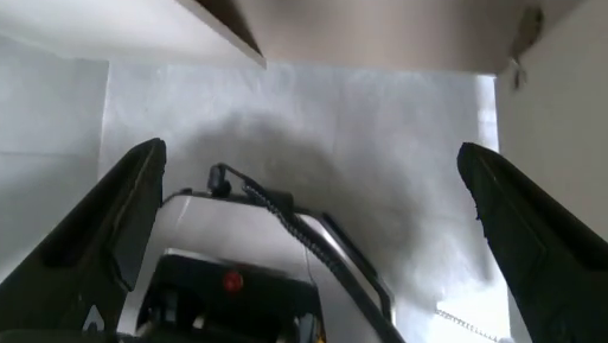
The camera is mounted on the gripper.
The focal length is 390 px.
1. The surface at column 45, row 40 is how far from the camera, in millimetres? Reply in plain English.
The depth is 659 millimetres.
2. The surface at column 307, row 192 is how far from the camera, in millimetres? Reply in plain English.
The depth is 804 millimetres.
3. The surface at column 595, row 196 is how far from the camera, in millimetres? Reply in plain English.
The depth is 299 millimetres.
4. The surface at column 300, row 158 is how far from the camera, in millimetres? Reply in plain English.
The depth is 805 millimetres.
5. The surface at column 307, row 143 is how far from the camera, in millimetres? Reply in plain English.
The depth is 799 millimetres.
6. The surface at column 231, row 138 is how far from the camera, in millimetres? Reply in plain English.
The depth is 839 millimetres.
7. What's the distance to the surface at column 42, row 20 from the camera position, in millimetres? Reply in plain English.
It's roughly 530 millimetres from the lens.
